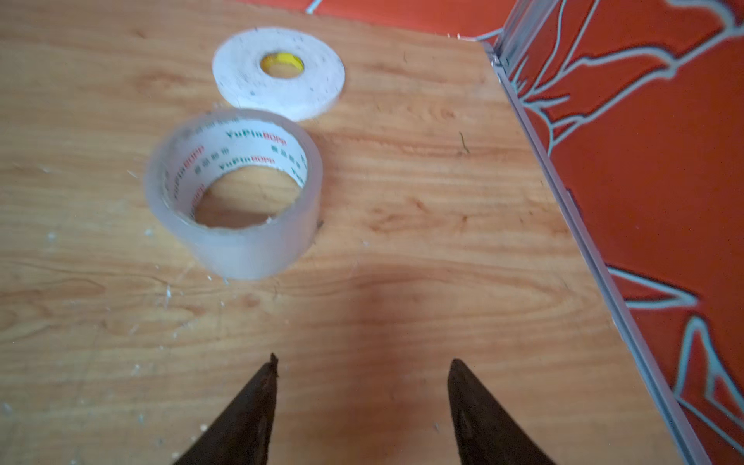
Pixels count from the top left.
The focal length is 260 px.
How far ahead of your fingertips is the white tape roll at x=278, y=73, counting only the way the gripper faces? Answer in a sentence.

For the fingertips to be even with the white tape roll at x=278, y=73, the arm must advance 0.24 m.

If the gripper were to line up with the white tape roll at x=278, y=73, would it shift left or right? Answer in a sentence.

To center on the white tape roll at x=278, y=73, the arm must translate left.

